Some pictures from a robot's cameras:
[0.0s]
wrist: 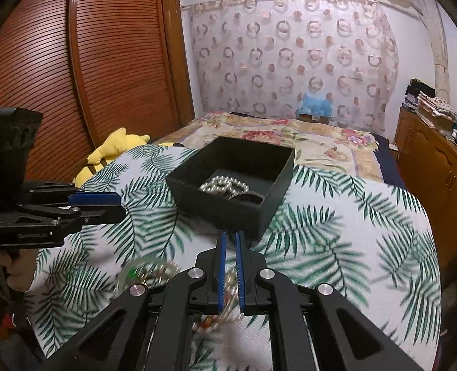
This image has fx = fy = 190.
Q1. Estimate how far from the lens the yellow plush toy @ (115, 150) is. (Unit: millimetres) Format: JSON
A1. {"answer_mm": 654}

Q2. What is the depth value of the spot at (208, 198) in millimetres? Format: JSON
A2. {"answer_mm": 196}

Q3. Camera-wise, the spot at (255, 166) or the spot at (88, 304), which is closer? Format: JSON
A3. {"answer": "spot at (88, 304)"}

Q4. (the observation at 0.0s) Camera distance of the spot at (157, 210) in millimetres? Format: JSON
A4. {"answer_mm": 264}

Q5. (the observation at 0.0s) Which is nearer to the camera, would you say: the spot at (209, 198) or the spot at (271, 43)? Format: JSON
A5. {"answer": "spot at (209, 198)"}

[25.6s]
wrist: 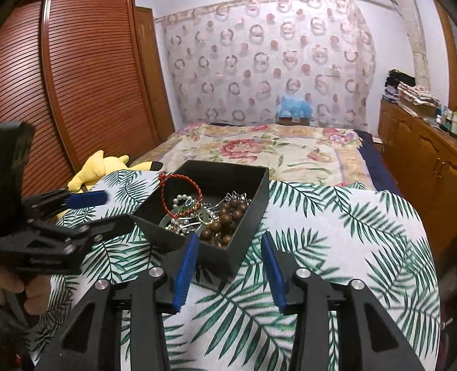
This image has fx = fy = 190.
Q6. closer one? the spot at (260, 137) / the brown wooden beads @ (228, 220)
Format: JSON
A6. {"answer": "brown wooden beads @ (228, 220)"}

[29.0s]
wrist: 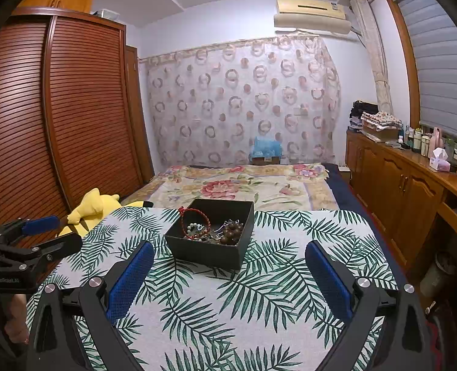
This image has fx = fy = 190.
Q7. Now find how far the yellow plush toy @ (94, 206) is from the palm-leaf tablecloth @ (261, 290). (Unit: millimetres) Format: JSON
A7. {"answer_mm": 750}

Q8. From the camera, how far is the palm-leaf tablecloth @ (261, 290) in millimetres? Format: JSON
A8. {"answer_mm": 241}

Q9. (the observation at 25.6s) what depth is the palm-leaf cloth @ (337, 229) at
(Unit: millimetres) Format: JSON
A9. {"answer_mm": 203}

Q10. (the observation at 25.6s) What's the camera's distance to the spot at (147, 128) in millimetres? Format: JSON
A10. {"answer_mm": 1258}

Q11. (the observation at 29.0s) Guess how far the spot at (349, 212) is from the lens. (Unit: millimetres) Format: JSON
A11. {"answer_mm": 368}

